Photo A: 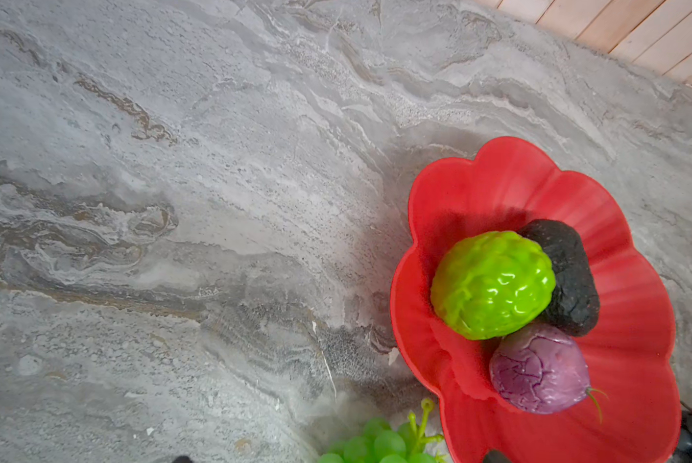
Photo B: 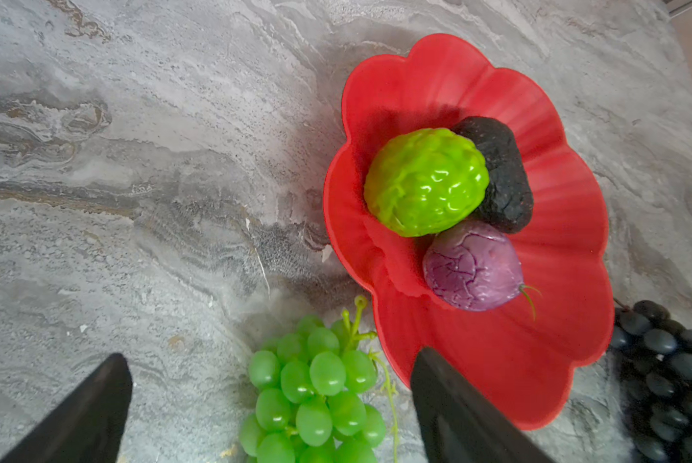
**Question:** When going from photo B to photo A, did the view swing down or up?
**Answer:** up

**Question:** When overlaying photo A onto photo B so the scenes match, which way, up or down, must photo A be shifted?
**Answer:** up

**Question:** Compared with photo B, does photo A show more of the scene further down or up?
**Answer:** up

